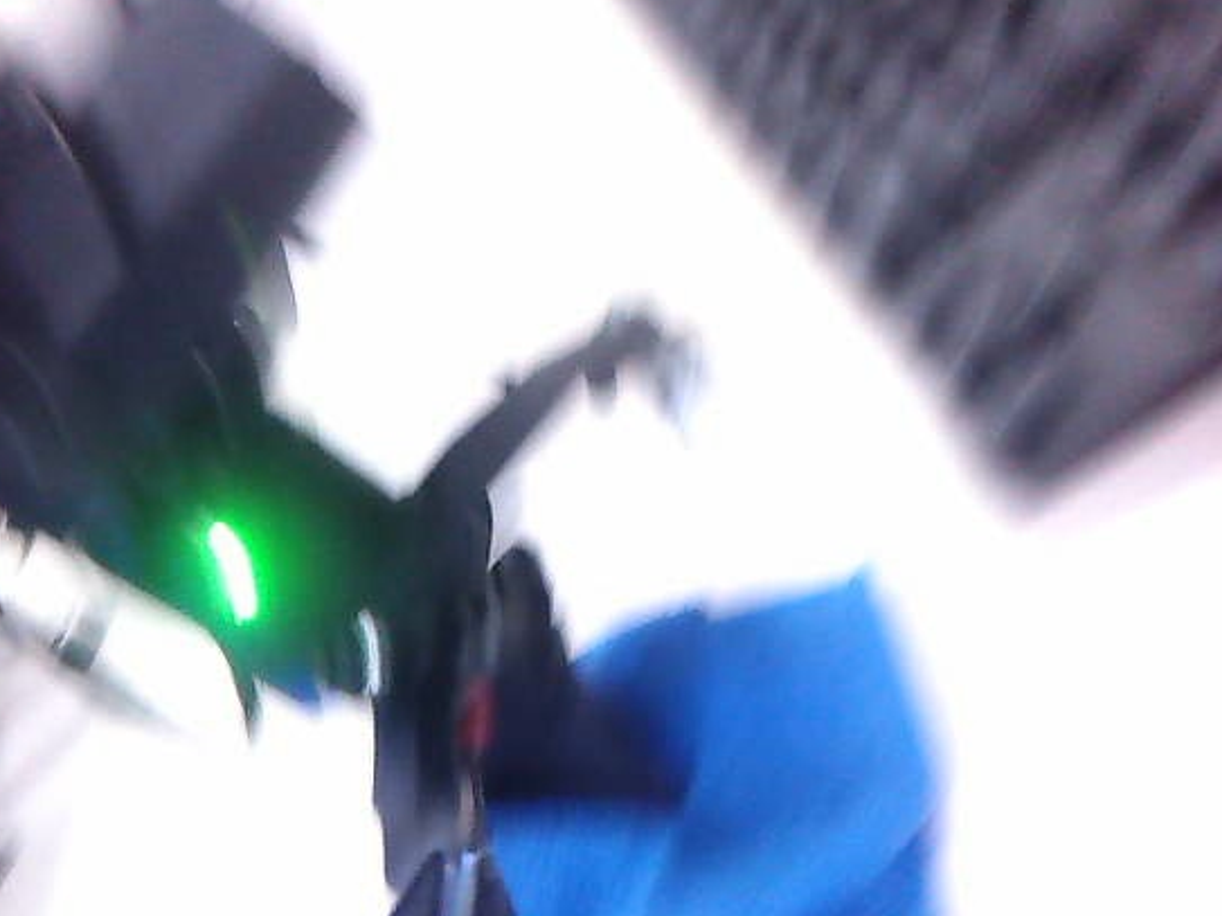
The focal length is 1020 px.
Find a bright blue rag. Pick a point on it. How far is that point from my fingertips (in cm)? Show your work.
Where the fingertips would meet: pixel (457, 863), depth ≈ 9.6 cm
Bright blue rag: pixel (773, 890), depth ≈ 24.9 cm
Forward = object depth - fingertip depth = 24.9 - 9.6 = 15.3 cm
Right of the fingertips ≈ 6.2 cm
Down from the fingertips ≈ 6.6 cm
Straight-line distance = √(forward² + right² + down²) = √(15.3² + 6.2² + 6.6²) = 17.8 cm
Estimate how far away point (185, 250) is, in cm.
18.9
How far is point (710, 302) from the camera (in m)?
0.345
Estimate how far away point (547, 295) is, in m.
0.388
